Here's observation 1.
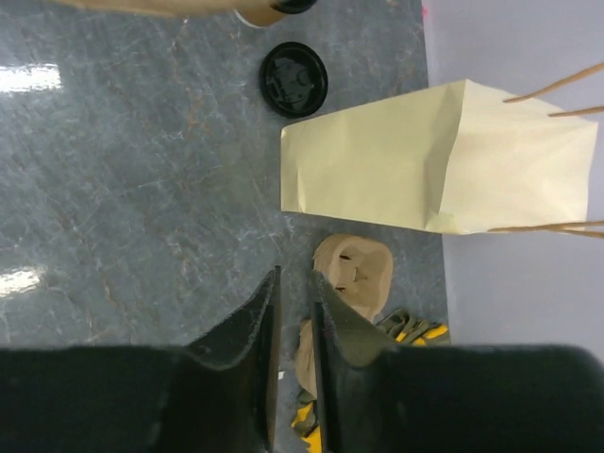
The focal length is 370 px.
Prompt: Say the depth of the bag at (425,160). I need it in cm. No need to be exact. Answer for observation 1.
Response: 29 cm

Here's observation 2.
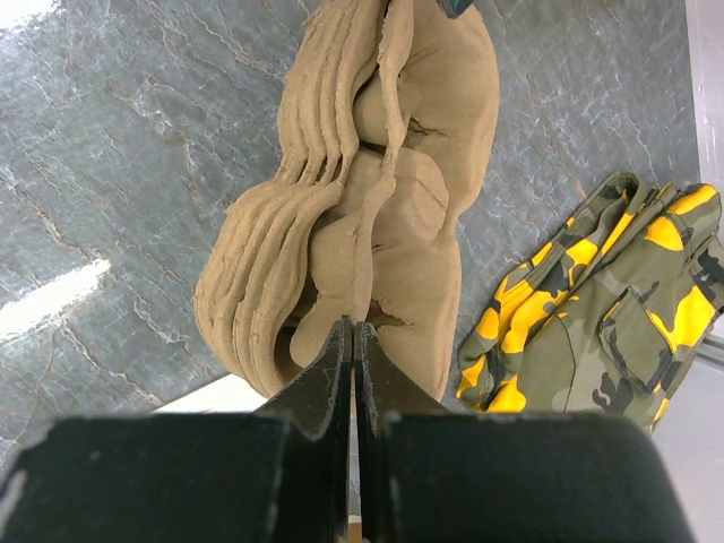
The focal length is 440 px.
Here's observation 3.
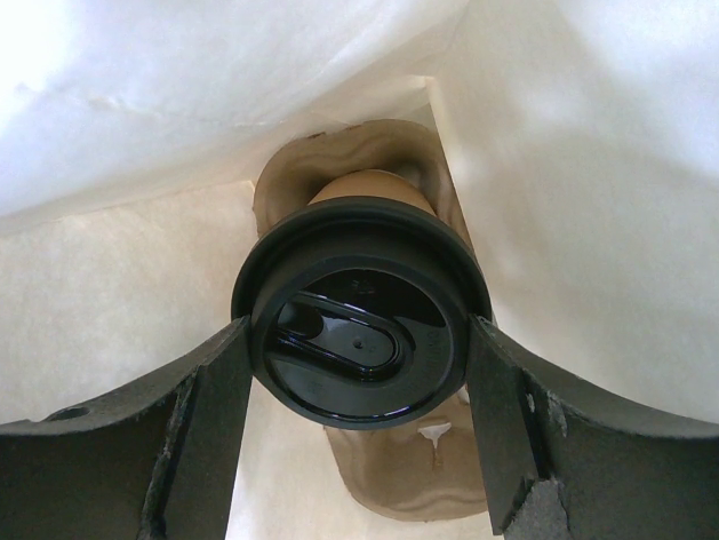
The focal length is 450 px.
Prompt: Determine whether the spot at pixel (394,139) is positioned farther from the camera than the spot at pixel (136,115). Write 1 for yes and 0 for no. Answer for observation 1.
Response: 0

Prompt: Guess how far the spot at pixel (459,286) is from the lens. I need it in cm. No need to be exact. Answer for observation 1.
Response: 68 cm

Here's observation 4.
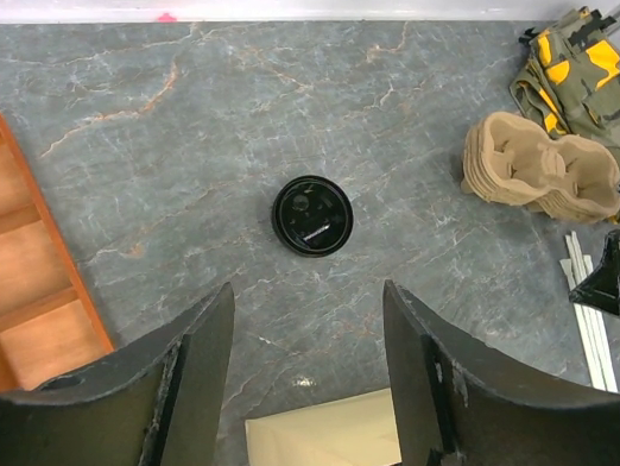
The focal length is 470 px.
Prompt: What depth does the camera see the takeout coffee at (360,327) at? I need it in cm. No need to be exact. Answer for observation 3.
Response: 15 cm

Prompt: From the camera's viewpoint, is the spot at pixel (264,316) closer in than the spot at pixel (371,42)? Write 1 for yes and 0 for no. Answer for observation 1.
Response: 1

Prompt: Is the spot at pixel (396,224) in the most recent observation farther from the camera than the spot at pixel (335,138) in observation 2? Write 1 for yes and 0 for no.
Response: 1

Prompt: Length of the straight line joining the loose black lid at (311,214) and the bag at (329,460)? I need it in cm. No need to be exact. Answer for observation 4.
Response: 31 cm

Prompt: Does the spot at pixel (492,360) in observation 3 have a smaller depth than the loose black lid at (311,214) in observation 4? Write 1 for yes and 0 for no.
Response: 1

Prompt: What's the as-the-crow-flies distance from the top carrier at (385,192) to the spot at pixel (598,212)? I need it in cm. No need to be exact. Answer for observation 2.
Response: 33 cm

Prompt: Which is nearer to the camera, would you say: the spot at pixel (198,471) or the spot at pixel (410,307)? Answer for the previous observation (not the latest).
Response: The spot at pixel (198,471)

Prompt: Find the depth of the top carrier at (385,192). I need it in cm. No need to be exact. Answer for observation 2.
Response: 17 cm

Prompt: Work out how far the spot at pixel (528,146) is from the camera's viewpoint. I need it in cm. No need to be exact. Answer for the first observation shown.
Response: 30 cm

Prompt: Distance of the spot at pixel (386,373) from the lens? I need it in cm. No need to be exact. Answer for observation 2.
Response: 10 cm

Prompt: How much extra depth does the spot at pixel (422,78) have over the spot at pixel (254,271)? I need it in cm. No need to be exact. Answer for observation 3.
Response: 8 cm

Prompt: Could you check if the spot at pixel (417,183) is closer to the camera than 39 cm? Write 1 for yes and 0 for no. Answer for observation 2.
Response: 1

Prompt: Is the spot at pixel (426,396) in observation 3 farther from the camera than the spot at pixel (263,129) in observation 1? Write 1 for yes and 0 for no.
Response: 0

